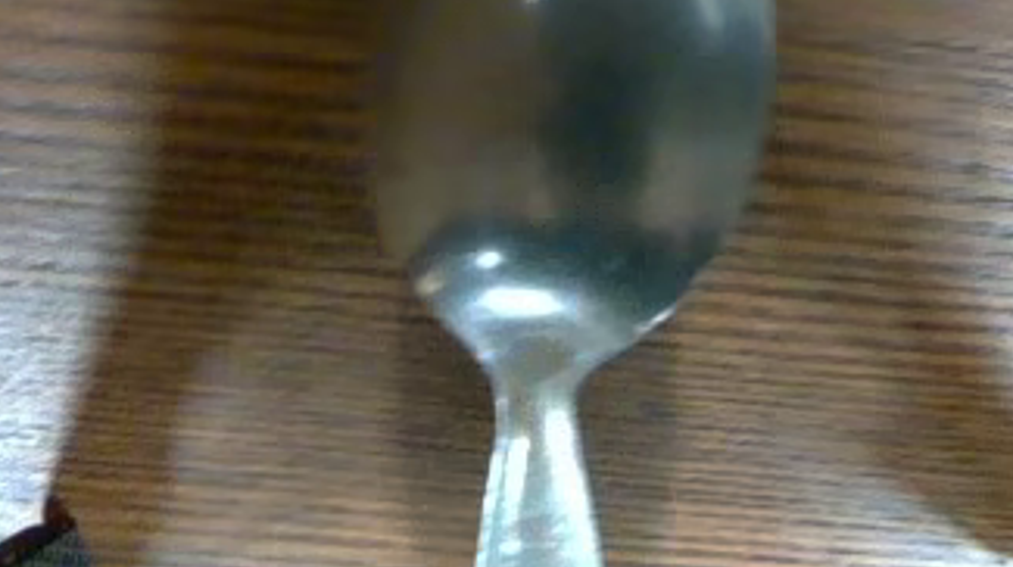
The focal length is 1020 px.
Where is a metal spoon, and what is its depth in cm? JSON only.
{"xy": [571, 110], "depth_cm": 6.7}
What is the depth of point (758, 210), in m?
0.085
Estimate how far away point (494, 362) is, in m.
0.074
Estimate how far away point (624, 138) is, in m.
0.068
